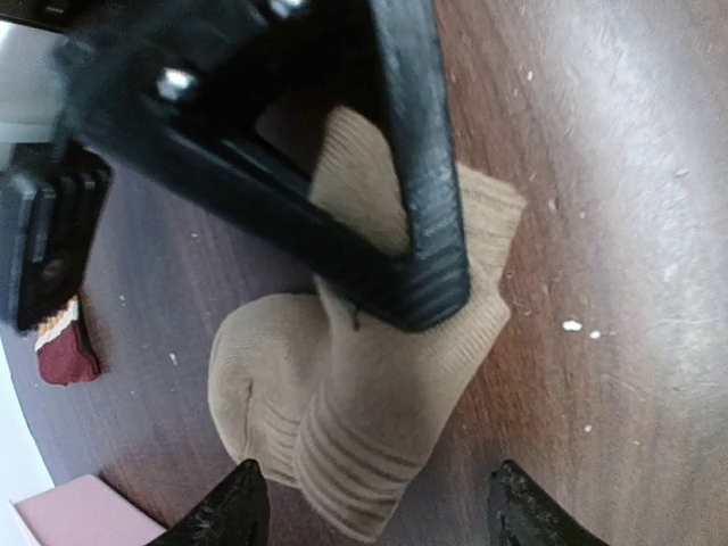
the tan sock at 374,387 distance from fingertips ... 3.4 centimetres.
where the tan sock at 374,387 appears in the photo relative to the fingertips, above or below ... Above.
